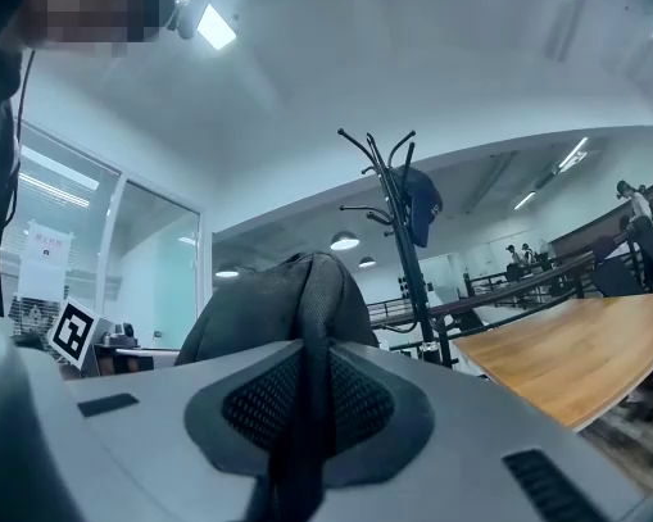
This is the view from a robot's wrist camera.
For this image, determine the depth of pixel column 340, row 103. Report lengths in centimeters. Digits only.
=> 183.2
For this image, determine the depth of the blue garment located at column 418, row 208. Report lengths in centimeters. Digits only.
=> 49.4
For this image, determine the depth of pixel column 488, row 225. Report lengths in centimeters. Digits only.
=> 467.8
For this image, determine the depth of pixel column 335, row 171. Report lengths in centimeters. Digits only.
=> 170.8
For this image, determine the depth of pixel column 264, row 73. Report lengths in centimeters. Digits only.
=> 152.6
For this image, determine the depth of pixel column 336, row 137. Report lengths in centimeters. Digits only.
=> 177.4
